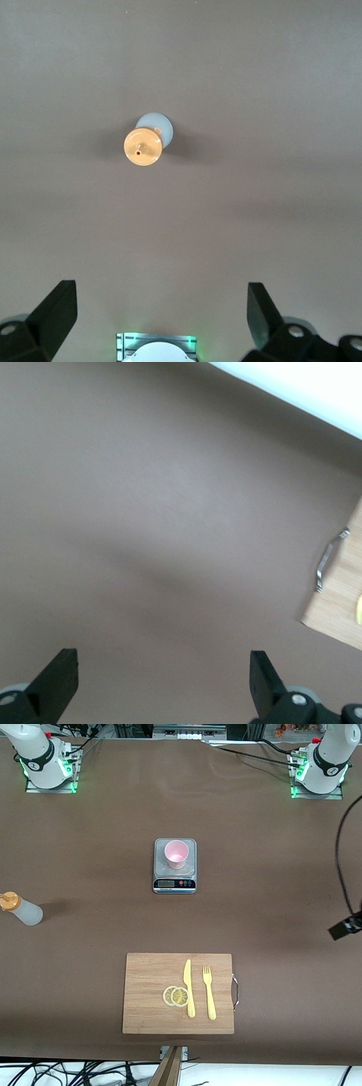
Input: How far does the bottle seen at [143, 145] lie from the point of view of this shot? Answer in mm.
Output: 402
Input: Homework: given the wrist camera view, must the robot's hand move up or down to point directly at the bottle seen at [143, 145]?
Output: up
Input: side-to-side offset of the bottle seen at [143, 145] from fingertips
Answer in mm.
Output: left: 42
